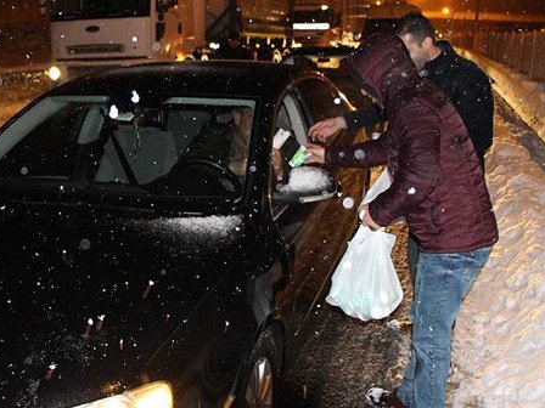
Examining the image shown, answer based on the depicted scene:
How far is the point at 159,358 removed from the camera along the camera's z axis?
2096 mm

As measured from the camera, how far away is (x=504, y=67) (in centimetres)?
1842

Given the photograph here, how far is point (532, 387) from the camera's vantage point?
11.0ft

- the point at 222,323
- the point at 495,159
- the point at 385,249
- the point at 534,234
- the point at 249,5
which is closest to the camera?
the point at 222,323

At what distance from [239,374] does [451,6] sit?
2504 inches

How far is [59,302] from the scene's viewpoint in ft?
7.59

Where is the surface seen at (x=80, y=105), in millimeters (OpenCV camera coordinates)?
(-1119, -579, 3752)

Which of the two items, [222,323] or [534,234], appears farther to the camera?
[534,234]

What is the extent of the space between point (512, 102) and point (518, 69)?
187 inches

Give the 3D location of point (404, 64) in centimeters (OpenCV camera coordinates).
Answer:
(53, -56, 266)

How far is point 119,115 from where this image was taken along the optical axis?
11.9ft

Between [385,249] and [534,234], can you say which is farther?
[534,234]

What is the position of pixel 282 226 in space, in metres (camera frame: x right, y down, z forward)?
(0.05, 0.11, 3.14)

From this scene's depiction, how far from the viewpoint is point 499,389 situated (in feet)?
11.4

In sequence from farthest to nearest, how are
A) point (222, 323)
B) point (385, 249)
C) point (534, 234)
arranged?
point (534, 234) → point (385, 249) → point (222, 323)

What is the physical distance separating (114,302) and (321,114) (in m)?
2.47

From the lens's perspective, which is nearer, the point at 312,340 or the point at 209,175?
the point at 209,175

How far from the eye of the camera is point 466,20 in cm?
5731

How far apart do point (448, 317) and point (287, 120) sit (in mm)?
1615

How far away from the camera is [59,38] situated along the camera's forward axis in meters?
13.6

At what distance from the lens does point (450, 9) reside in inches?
2390

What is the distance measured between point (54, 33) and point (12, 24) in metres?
23.0

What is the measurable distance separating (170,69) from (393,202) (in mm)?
1837
